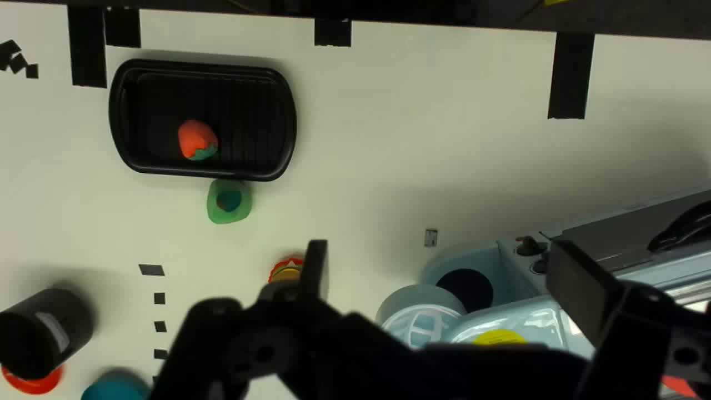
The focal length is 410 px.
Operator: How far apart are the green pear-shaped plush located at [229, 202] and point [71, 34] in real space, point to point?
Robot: 32.6 centimetres.
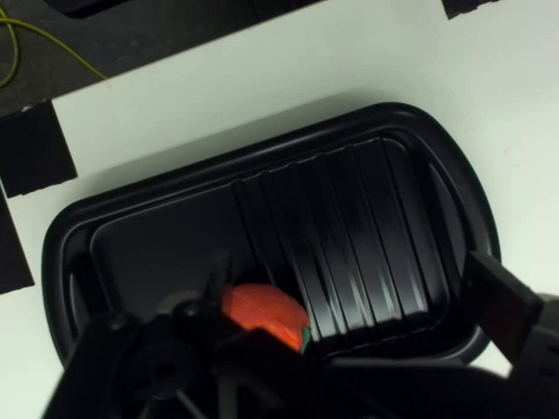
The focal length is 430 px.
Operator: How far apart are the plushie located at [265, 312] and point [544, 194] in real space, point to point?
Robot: 17.7 centimetres.
